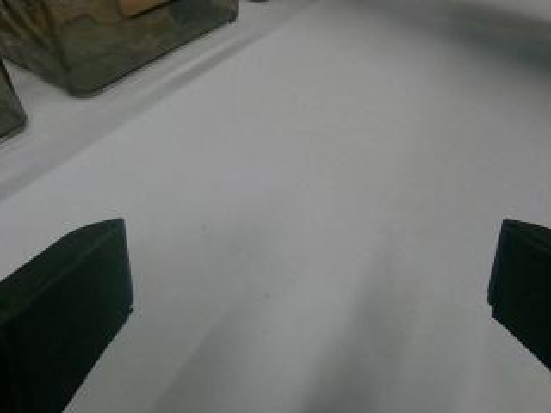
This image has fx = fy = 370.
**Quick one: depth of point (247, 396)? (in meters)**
0.115 meters.

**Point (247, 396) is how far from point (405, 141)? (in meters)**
Approximately 0.157 meters.

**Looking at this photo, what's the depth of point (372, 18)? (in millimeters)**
Roughly 318 millimeters.

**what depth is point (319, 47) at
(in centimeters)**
Roughly 27.0 centimeters from the viewpoint.

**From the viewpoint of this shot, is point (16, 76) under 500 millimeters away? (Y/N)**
Y

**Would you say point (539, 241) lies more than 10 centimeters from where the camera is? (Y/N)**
N

